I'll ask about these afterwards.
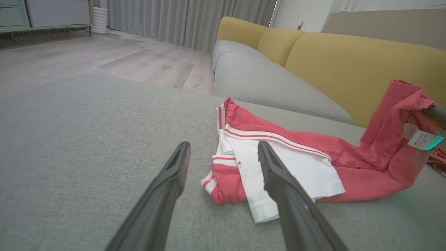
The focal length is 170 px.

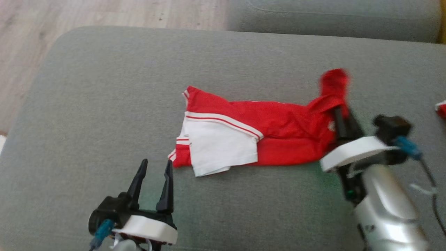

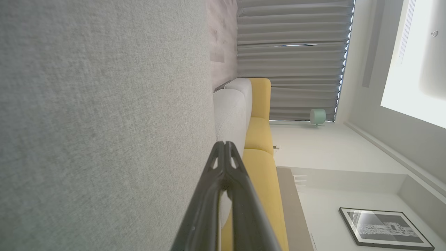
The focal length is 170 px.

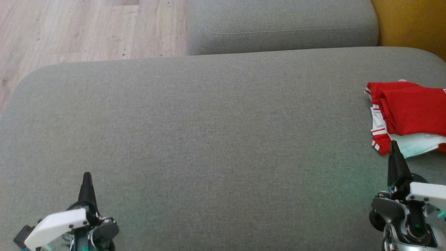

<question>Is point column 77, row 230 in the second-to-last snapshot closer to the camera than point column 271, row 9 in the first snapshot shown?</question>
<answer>yes</answer>
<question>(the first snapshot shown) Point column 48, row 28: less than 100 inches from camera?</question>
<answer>yes</answer>
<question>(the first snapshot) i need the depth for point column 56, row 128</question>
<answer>8.1 inches</answer>
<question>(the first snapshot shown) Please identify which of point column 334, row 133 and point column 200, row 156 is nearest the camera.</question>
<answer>point column 200, row 156</answer>
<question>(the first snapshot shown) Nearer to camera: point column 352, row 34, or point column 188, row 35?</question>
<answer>point column 352, row 34</answer>
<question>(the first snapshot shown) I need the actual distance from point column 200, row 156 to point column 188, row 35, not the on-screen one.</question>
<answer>137.0 inches</answer>
